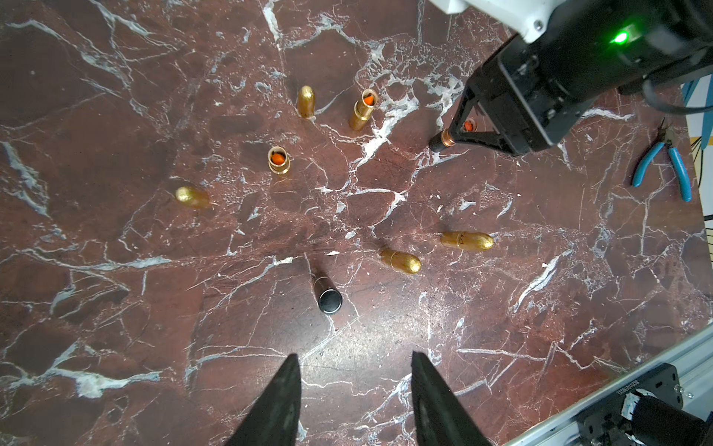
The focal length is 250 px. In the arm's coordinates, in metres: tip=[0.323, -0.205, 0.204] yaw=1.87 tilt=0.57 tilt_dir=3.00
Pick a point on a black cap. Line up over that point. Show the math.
Black cap: at (330, 299)
Spot straight below the gripper: (320, 295)
Offset right in the image: about 0.008 m
Offset up in the image: about -0.004 m
Image right, in the arm's axes = (cos(yaw), sin(yaw)) = (cos(1.87), sin(1.87)) = (-0.295, 0.956)
Image up, in the arm's axes = (-sin(yaw), cos(yaw)) = (-0.956, -0.295)
Move = offset right * image right + offset up * image up = 0.008 * (-0.295, 0.956) + (-0.004) * (-0.956, -0.295) = (0.001, 0.009) m
Target = tip + move = (0.323, -0.205) + (0.001, 0.009) = (0.324, -0.196) m
Length of the move = sqrt(0.001^2 + 0.009^2) = 0.009 m
Already lined up (within 0.02 m)? 0.009 < 0.02, so yes
